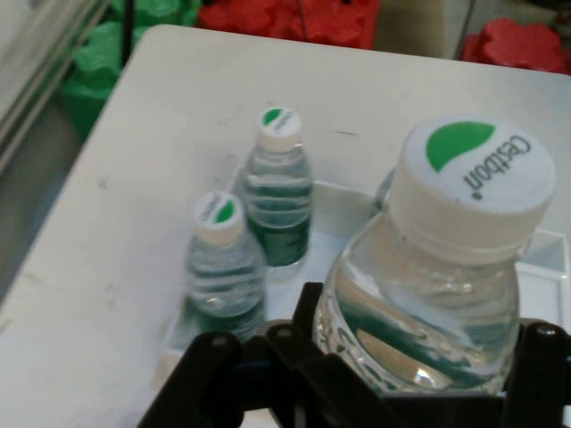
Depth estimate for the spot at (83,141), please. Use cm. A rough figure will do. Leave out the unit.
92

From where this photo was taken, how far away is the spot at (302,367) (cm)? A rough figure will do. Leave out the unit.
11

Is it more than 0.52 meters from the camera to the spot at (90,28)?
yes

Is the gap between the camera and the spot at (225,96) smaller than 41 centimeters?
no

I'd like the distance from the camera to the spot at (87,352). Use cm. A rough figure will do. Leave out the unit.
48

